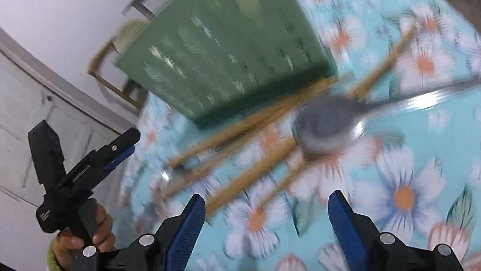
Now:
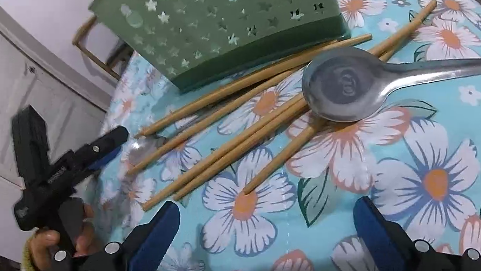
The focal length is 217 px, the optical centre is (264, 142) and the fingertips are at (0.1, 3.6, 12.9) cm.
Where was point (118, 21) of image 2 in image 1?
[140, 75]
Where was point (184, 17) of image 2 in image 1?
[196, 71]
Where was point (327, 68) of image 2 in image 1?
[312, 112]
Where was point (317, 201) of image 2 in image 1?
[307, 216]
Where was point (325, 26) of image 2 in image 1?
[314, 68]
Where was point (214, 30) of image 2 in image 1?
[222, 80]
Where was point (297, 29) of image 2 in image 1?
[291, 74]
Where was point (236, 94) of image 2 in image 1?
[245, 130]
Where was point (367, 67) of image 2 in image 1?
[346, 106]
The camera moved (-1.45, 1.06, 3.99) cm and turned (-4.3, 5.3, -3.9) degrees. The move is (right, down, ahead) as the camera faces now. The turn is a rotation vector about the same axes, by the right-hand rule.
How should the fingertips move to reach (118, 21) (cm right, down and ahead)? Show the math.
Same point in image 1: (140, 75)
Lens distortion: too large to triangulate
Estimated depth ~ 13.3 cm
Right of the camera ~ -12.7 cm
Down from the camera ~ -10.5 cm
Offset = (right, down, depth) - fingertips = (-12.7, -10.5, 13.3) - (0.1, 3.6, 12.9) = (-12.8, -14.1, 0.4) cm
Between the fingers? no
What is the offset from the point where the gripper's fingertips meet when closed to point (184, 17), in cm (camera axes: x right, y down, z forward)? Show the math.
Same point in image 1: (196, 71)
Lens distortion: too large to triangulate
Estimated depth ~ 14.2 cm
Right of the camera ~ -6.4 cm
Down from the camera ~ -9.9 cm
Offset = (right, down, depth) - fingertips = (-6.4, -9.9, 14.2) - (0.1, 3.6, 12.9) = (-6.5, -13.5, 1.3) cm
Between the fingers? no
